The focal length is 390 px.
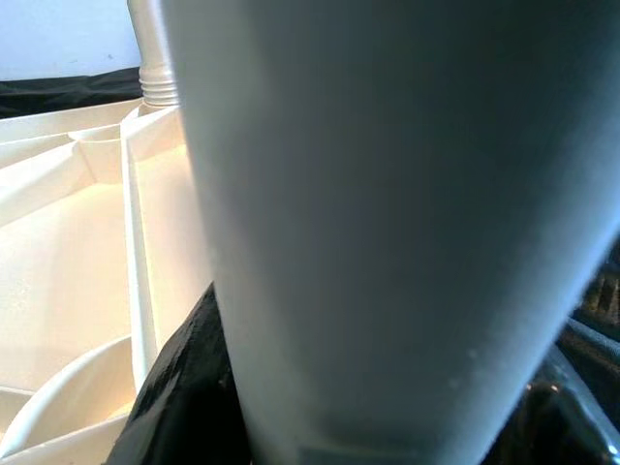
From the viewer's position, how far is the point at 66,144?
0.921 ft

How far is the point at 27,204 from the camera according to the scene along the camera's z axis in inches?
9.94

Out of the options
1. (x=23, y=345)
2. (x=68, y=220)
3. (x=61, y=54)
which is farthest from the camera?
(x=61, y=54)

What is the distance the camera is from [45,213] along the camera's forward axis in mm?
254

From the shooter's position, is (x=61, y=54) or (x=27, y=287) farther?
(x=61, y=54)

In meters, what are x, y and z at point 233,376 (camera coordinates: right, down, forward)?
(-0.012, 0.023, 0.061)

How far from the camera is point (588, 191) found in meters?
0.048

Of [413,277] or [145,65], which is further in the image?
[145,65]

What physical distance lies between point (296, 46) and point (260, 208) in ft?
0.065

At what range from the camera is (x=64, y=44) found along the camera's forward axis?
0.533 meters

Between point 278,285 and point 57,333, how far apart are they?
0.169 metres

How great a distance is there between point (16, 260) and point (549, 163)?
26.2 centimetres

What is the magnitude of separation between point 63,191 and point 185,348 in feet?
0.843

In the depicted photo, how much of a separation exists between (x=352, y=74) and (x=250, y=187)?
0.061ft

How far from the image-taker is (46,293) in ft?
0.651

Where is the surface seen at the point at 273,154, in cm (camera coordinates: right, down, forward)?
(-0.4, -0.9, 4.7)

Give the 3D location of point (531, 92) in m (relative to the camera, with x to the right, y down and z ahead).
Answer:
(0.024, -0.015, 0.042)

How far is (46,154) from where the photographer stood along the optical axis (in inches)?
10.68

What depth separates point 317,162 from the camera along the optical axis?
46mm

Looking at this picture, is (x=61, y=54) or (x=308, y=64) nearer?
(x=308, y=64)

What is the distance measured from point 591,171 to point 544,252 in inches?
0.44

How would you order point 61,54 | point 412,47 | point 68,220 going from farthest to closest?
point 61,54
point 68,220
point 412,47

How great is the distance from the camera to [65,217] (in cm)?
25.1
